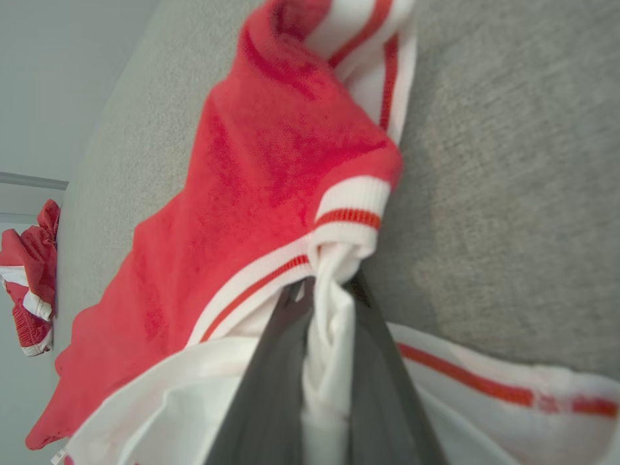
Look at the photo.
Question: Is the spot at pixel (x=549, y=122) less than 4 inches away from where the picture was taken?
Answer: Yes

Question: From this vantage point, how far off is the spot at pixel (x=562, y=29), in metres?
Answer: Roughly 0.062 metres from the viewpoint.

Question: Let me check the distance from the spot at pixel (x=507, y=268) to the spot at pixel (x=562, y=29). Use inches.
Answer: I get 1.9 inches.

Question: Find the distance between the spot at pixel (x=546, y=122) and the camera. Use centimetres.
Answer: Roughly 6.3 centimetres from the viewpoint.

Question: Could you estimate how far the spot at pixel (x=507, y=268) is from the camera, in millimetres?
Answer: Close to 66 millimetres.

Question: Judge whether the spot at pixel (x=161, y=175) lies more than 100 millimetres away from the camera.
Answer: Yes

